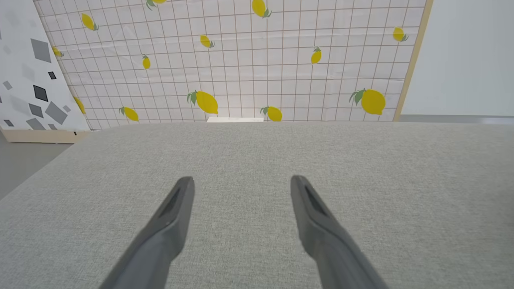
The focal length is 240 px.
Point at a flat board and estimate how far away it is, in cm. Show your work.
Position in the image: (233, 57)
Edges: (59, 63), (413, 63)
Size in the image = 413 - 59 = 354 px
Actual size ≈ 126.7 cm
Depth = focal length × actual size / size in the image = 240 × 126.7 / 354 = 85.9 cm
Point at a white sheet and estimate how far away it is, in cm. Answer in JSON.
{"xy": [8, 66], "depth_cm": 99.5}
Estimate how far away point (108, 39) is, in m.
0.862
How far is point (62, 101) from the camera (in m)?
1.060
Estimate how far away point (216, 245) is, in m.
0.210
